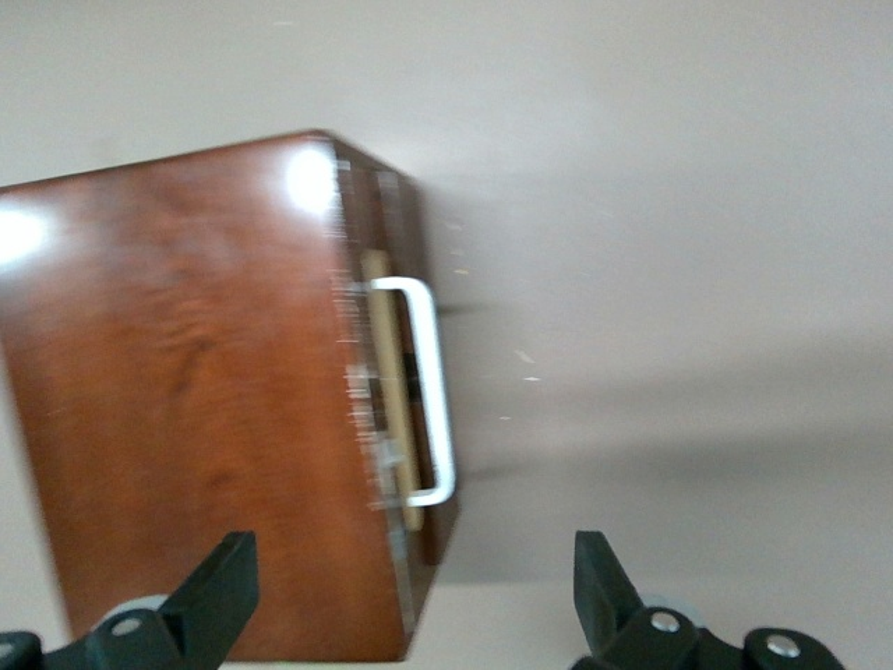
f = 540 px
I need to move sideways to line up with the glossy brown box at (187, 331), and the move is 158 millimetres to the left.
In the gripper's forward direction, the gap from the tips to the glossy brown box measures 184 millimetres.
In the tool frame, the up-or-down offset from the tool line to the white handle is 58 millimetres up.
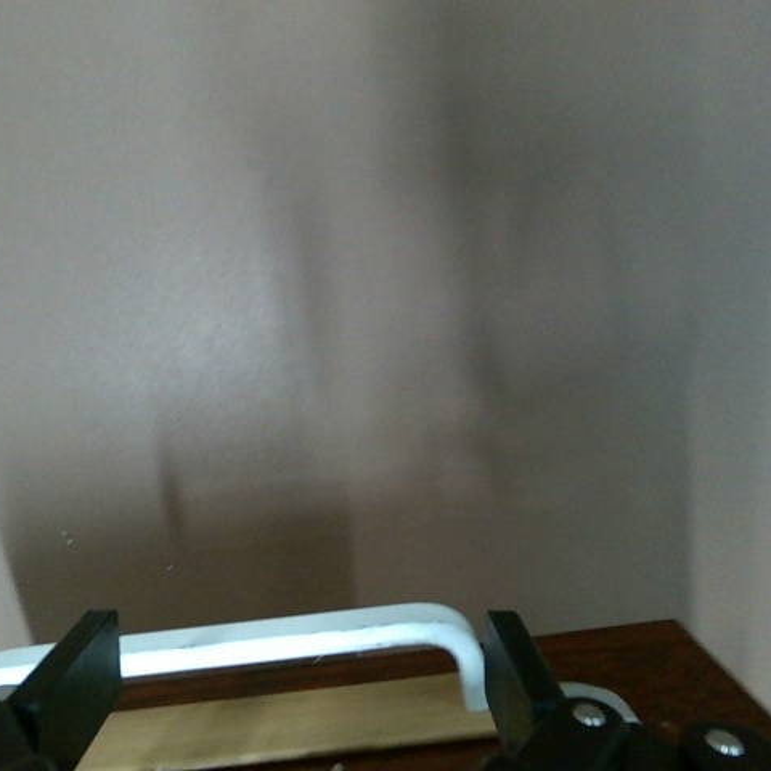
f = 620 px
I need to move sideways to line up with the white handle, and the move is 30 millimetres to the left.
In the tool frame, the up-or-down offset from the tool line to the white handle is 9 millimetres down.
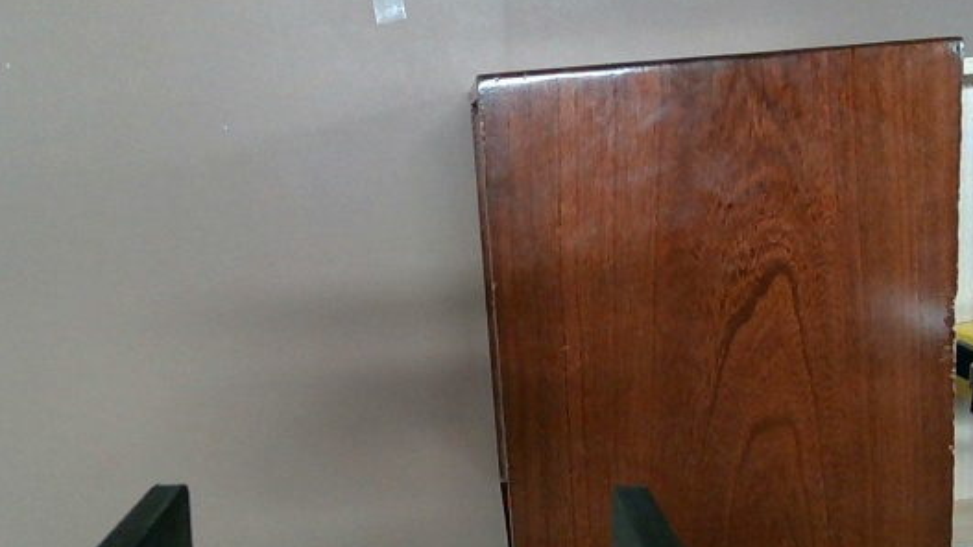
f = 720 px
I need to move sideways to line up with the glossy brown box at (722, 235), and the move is 159 millimetres to the right.
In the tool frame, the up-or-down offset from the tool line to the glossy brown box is 41 millimetres up.
